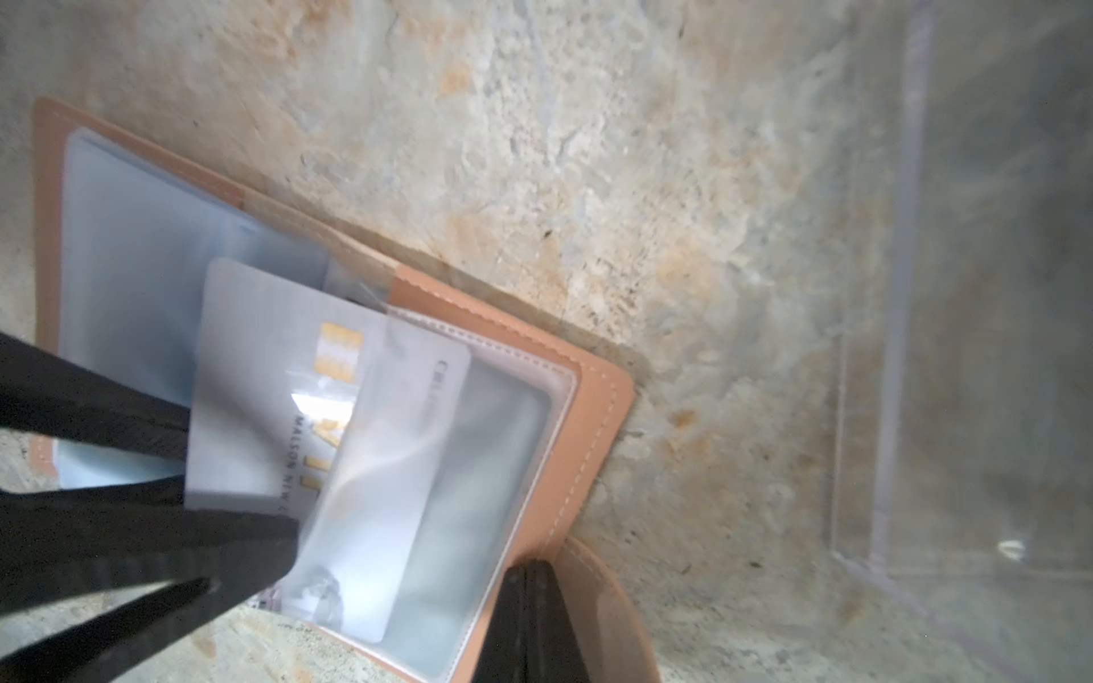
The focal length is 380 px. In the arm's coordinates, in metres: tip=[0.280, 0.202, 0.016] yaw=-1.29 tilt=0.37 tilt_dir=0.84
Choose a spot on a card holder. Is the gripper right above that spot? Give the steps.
Card holder: at (590, 402)
Spot straight below the gripper: (537, 562)
Gap right in the image ≈ 0.012 m
Gap up in the image ≈ 0.042 m
Image right, in the arm's axes = (cos(yaw), sin(yaw)) = (cos(-1.29), sin(-1.29)) = (0.277, -0.961)
Image up, in the arm's axes = (-sin(yaw), cos(yaw)) = (0.961, 0.277)
Move = gap right × image right + gap up × image up = 0.012 × (0.277, -0.961) + 0.042 × (0.961, 0.277) = (0.044, 0.000) m
Target = tip + move = (0.280, 0.202) + (0.044, 0.000) = (0.324, 0.202) m
Distance to move = √(0.044² + 0.000²) = 0.044 m
Lined up (within 0.02 m)? 0.044 ≥ 0.02, so no
